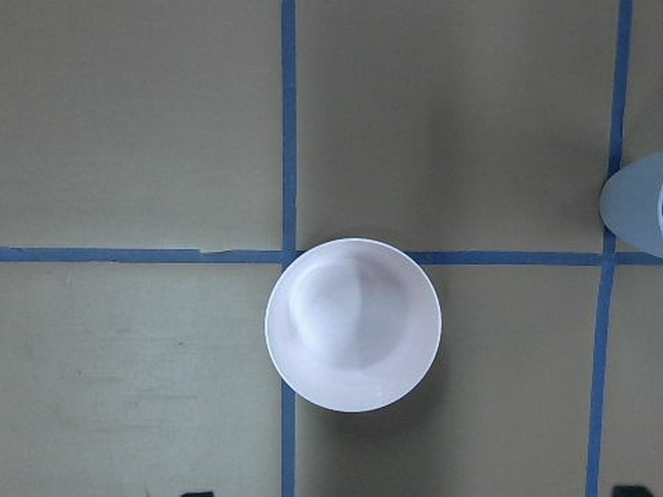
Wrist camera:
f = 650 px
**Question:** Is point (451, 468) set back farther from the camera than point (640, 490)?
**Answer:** Yes

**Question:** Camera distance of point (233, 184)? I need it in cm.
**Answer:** 47 cm

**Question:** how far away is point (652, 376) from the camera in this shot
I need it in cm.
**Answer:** 49 cm

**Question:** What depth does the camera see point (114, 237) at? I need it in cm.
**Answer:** 47 cm

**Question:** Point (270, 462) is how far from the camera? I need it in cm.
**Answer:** 49 cm

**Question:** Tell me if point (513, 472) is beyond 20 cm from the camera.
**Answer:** Yes

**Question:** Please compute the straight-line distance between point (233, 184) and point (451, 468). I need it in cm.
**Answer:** 27 cm

